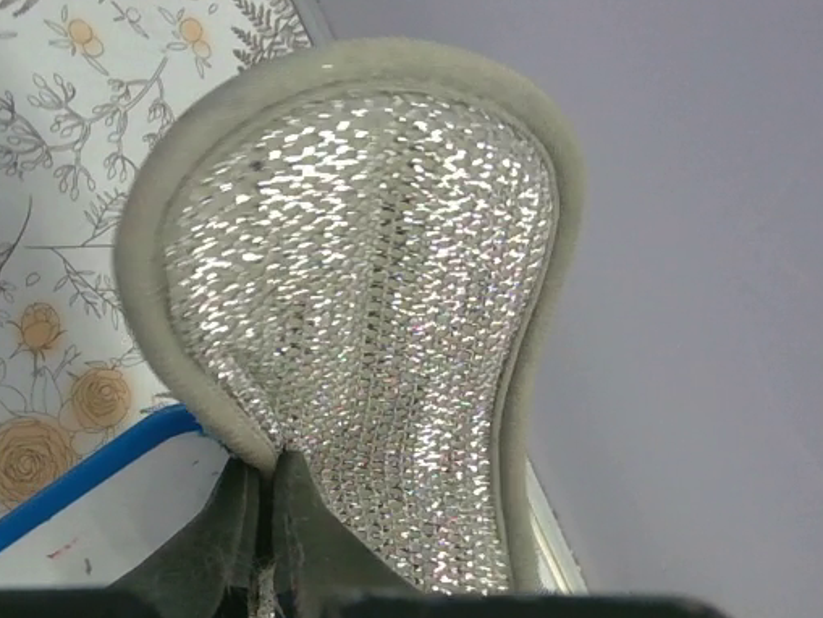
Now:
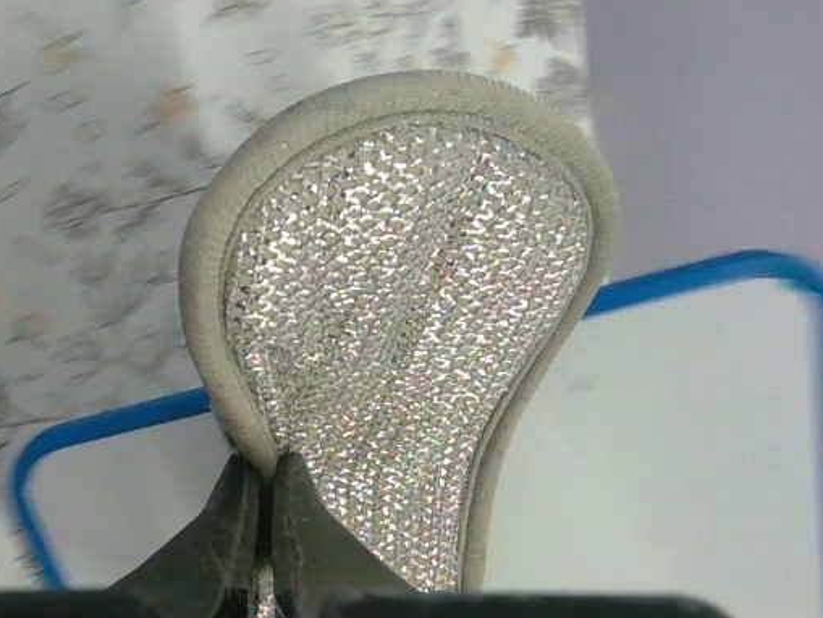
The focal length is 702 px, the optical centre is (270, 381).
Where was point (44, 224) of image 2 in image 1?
out of view
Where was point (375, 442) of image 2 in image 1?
moved
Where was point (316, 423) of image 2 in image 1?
moved
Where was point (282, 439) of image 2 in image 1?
moved
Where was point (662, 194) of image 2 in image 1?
hidden
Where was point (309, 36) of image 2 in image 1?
out of view
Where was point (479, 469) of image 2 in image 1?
moved
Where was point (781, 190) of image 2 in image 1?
hidden
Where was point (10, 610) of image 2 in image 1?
on the gripper
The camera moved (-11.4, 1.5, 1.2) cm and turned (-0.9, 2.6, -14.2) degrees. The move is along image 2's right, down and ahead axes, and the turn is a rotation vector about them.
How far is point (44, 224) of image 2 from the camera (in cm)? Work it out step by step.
In image 1: out of view, so can't triangulate
Depth by eye ≈ 21.3 cm
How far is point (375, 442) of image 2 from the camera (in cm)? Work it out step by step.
In image 1: it moved, so can't triangulate
Depth by eye ≈ 14.7 cm
